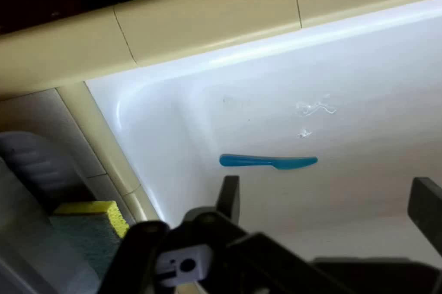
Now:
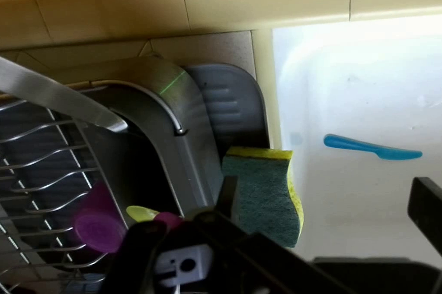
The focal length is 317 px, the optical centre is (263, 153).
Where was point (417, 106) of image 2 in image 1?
[297, 115]
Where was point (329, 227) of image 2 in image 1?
hidden
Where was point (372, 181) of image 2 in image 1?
[279, 192]
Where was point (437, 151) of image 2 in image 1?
[330, 154]
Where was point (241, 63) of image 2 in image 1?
[60, 119]
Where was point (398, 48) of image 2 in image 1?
[260, 64]
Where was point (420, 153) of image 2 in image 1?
[315, 159]
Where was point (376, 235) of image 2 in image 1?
[300, 241]
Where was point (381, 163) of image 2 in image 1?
[281, 174]
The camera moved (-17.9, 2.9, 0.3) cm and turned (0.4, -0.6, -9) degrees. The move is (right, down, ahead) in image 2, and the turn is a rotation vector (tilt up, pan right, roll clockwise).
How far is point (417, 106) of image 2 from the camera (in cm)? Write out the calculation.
Same point in image 1: (297, 115)
Lens distortion: small
Without the rotation = (297, 115) rotated by (-0.4, 0.6, 9) degrees = (306, 123)
Parallax in x = 306 - 417 = -111 px
Pixels from centre = 306 - 263 = 43 px
Depth = (focal length × move right - pixels from centre × move ahead) / parallax = (317 × (-17.9) - 43 × 0.3) / (-111) = (-5674.3 - 12.9) / (-111) = -5687.2 / (-111) = 51.2 cm
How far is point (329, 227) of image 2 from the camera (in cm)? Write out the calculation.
Same point in image 1: hidden, so can't triangulate
Depth by eye ≈ 65.5 cm
